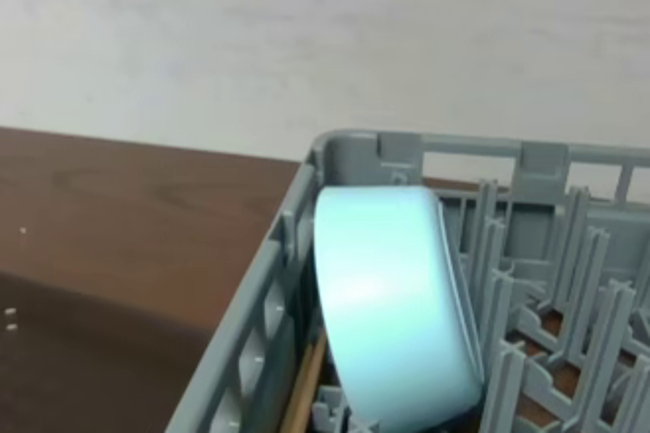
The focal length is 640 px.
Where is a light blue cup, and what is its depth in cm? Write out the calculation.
Position in the image: (398, 311)
Endpoints: (369, 189), (422, 428)
Size in pixels = sqrt((422 - 369)^2 + (428 - 189)^2) = 245 px
Real size ≈ 10.1 cm
Depth = focal length * real size / size in pixels = 640 * 10.1 / 245 = 26.4 cm
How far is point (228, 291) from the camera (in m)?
0.448
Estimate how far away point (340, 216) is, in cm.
26.3
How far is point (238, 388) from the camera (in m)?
0.248
